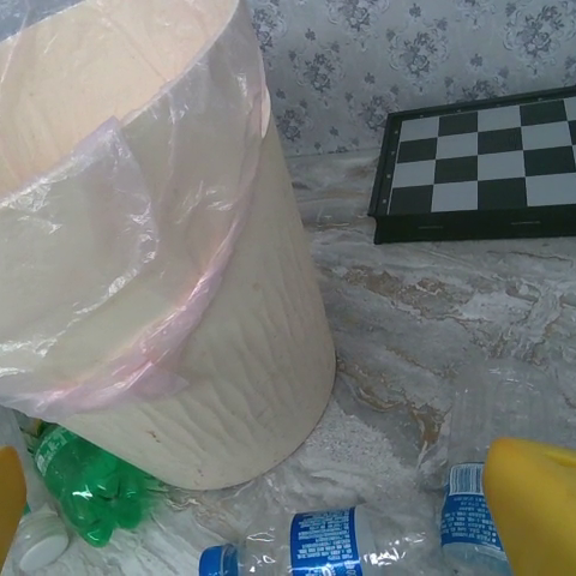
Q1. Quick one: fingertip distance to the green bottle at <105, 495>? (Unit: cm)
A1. 30.0 centimetres

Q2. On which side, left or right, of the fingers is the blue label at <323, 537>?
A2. Right

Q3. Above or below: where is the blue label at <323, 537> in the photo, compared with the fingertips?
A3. Below

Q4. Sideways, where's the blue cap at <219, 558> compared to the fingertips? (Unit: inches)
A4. Left by 0.8 inches

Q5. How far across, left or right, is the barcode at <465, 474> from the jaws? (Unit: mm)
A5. Right by 127 millimetres

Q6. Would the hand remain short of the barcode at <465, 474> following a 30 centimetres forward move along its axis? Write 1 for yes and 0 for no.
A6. 0

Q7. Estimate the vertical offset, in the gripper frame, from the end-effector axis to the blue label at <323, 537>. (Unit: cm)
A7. Down by 18.1 centimetres

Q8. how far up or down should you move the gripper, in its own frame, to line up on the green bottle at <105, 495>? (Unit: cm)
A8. Down by 21.5 centimetres

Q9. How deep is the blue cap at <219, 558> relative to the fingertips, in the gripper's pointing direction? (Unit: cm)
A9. 13.3 centimetres

